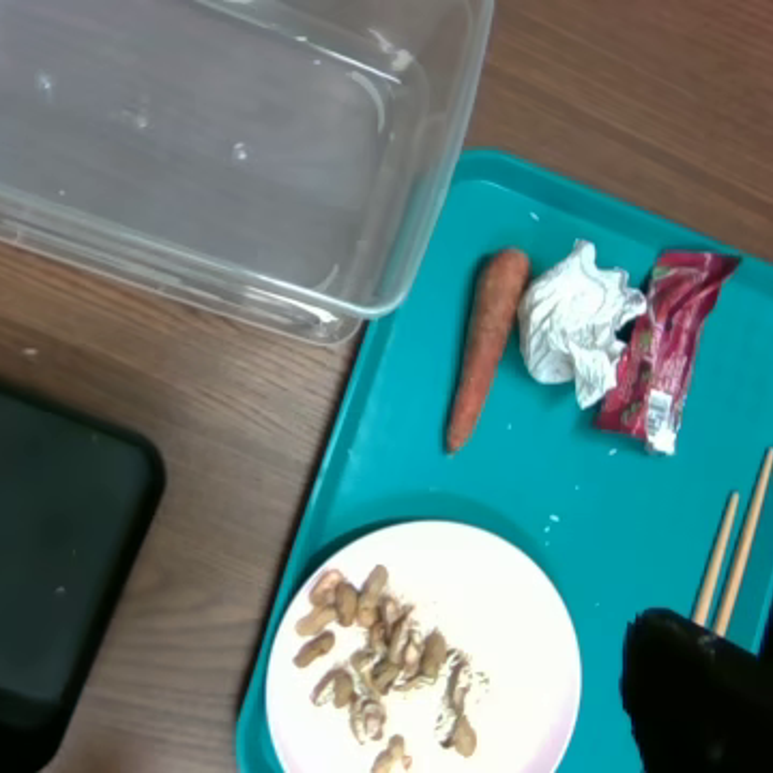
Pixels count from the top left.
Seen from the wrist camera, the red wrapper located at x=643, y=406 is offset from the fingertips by 8 inches to the right.
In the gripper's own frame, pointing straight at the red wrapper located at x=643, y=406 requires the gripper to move down.
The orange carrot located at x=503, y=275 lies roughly 14 inches from the fingertips.
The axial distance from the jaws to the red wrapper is 12 inches.
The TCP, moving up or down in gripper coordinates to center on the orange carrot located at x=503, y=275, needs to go 2 inches down.
